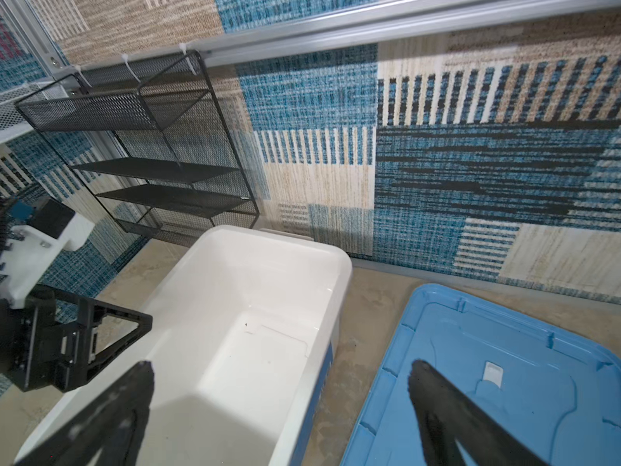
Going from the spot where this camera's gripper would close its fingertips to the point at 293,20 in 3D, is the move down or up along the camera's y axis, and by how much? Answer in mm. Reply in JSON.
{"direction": "up", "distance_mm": 280}

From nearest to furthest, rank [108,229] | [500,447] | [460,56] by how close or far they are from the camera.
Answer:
1. [500,447]
2. [460,56]
3. [108,229]

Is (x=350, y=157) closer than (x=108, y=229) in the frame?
Yes

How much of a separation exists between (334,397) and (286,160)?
1.210 ft

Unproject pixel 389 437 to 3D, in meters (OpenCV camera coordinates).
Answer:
(0.096, 0.236, 0.339)

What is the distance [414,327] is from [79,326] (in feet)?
1.402

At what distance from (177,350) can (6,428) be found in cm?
36.0

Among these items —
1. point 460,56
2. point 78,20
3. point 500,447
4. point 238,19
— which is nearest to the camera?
point 500,447

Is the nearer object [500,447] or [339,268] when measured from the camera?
[500,447]

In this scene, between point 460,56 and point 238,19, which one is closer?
point 460,56

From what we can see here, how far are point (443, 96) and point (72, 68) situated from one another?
0.636m

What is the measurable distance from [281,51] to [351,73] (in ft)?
0.333

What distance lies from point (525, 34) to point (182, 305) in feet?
1.639

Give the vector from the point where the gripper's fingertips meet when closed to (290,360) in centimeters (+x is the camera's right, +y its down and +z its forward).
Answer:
(-2.3, 14.0, 32.3)

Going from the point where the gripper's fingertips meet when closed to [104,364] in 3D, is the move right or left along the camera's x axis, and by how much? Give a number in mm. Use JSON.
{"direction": "left", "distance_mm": 174}

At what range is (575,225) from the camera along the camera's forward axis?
0.405 meters

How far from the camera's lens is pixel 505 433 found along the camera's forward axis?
0.231 feet

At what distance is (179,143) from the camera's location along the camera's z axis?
1.775 ft

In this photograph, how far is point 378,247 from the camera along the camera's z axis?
0.545 m

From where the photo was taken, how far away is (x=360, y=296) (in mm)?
490

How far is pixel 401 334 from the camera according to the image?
0.426 m

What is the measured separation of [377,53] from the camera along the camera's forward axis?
1.116 ft

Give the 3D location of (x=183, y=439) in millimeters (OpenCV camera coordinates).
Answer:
(-182, 275, 359)

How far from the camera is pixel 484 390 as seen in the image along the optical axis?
1.201 ft

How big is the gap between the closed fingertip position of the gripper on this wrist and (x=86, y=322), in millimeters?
205

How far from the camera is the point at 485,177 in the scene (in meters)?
0.400

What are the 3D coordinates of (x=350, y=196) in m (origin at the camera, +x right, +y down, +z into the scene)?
(0.071, -0.063, 0.493)
